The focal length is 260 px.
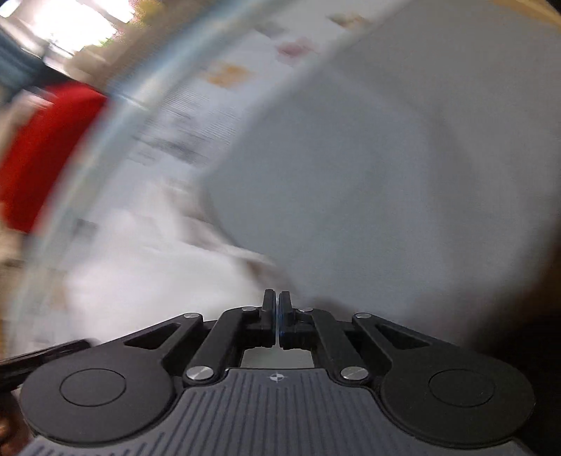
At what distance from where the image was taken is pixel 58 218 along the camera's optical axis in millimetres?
595

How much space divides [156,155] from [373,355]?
464 millimetres

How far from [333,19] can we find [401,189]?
0.403m

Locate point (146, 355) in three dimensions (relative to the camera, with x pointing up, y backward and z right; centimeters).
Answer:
(-3.3, -6.0, -3.7)

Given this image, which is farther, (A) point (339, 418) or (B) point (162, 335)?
(B) point (162, 335)

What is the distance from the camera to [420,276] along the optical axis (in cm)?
18.1

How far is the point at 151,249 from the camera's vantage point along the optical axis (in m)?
0.258

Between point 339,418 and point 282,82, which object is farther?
point 282,82

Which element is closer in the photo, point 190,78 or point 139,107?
point 190,78

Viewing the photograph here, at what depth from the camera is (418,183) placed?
208 mm

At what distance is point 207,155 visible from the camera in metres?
0.349

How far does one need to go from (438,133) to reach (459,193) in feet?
0.236

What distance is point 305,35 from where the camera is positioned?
0.377 m

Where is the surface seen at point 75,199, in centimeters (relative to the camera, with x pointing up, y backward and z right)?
(9.9, -55.5, -55.7)

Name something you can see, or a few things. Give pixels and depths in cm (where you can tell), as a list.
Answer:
- grey sheet (385, 175): 22.5 cm
- red folded blanket (42, 150)
- garment (140, 280)

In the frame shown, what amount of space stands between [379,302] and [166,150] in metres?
0.405

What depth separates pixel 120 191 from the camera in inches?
17.35

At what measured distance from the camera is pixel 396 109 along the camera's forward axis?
244 mm
